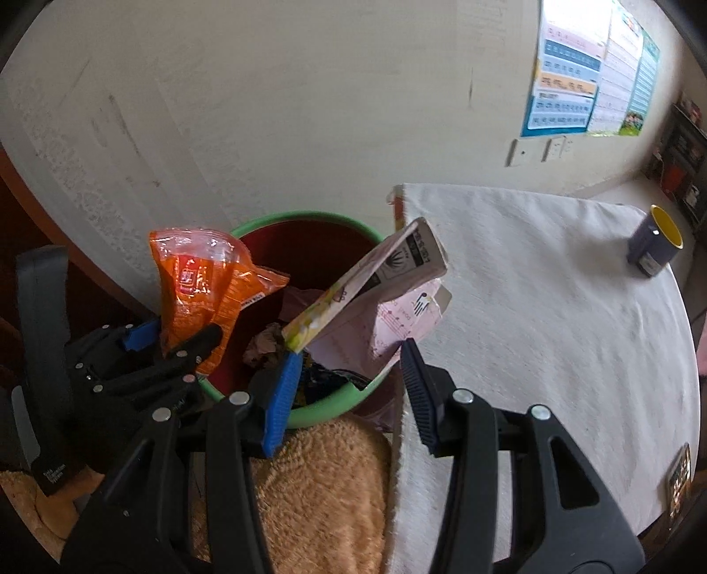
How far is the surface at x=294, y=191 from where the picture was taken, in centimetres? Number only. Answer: 47.0
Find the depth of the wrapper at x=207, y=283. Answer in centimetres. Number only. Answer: 17.8
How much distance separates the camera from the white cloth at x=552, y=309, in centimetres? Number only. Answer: 23.7
